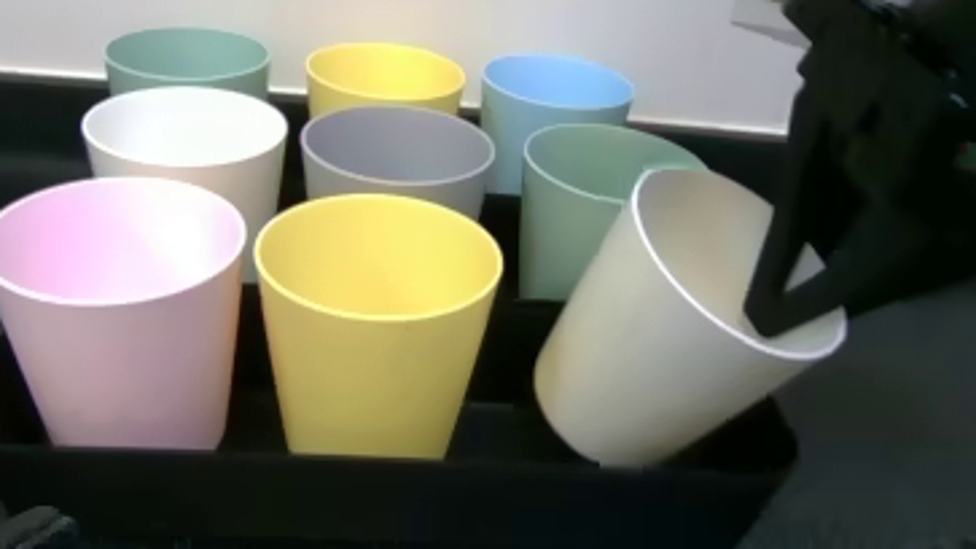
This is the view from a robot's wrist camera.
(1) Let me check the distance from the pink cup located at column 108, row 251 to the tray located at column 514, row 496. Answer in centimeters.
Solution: 15.5 centimeters
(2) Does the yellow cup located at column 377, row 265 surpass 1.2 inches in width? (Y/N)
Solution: Y
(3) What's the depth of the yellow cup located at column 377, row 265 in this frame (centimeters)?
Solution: 29.3 centimeters
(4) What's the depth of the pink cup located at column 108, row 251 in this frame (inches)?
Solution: 11.3 inches
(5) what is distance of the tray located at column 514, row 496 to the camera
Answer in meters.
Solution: 0.272 meters
